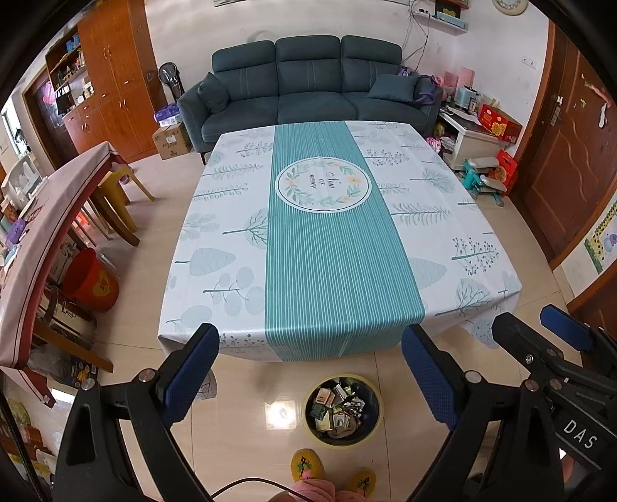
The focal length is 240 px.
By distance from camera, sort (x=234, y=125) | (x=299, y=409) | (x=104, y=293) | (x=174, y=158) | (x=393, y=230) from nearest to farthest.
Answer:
(x=393, y=230) → (x=299, y=409) → (x=104, y=293) → (x=234, y=125) → (x=174, y=158)

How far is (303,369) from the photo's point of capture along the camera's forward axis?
2.835ft

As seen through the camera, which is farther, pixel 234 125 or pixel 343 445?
pixel 234 125

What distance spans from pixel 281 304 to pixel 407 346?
0.239 m

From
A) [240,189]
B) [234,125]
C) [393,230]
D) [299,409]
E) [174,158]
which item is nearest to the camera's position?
[393,230]

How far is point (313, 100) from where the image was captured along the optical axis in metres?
1.537

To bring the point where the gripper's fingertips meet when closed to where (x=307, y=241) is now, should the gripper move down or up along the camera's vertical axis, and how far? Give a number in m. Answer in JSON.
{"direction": "up", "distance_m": 0.068}

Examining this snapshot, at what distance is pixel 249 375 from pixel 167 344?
62.6 cm

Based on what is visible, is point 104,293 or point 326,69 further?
point 326,69

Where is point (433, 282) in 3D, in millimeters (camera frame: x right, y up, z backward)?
(195, -33, -332)

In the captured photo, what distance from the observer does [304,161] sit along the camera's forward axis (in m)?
0.530

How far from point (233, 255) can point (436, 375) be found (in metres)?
0.353

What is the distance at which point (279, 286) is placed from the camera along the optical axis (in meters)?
0.343

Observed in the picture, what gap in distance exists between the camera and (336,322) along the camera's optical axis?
1.008 feet

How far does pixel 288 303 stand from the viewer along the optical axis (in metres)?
0.327

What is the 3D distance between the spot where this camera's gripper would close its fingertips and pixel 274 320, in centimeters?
19.2

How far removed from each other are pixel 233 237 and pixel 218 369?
715mm

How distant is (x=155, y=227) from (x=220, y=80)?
1.391m

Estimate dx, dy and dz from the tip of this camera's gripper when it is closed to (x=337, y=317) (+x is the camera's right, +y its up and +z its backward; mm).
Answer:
(40, -41, -180)

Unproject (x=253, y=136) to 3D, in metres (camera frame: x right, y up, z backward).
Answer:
(-0.163, 0.380, -0.637)

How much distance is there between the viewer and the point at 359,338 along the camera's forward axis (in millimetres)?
339

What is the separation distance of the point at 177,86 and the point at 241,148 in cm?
217.8

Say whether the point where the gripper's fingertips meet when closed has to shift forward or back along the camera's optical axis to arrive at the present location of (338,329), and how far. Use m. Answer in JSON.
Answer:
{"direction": "forward", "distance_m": 0.176}

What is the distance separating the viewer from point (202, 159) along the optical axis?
1707 mm

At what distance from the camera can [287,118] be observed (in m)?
1.449

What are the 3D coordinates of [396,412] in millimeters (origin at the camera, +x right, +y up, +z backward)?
(341, -582, -735)

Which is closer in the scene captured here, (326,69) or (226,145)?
(226,145)
